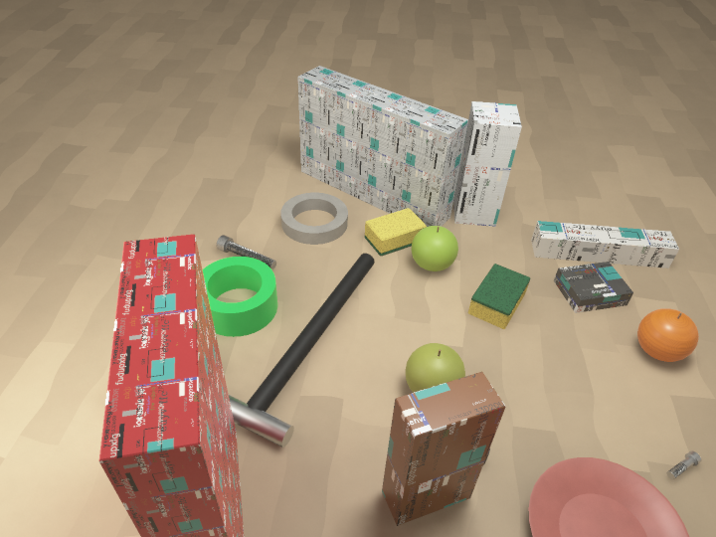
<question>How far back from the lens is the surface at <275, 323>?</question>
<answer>31.6 in</answer>
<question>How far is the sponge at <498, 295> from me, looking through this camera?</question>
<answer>31.9 in</answer>
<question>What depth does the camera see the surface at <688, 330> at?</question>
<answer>29.1 in</answer>
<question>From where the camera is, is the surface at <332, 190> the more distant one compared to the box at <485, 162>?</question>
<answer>yes</answer>
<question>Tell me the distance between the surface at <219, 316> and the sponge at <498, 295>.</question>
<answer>15.4 in</answer>
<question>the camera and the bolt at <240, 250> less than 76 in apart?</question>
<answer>yes</answer>
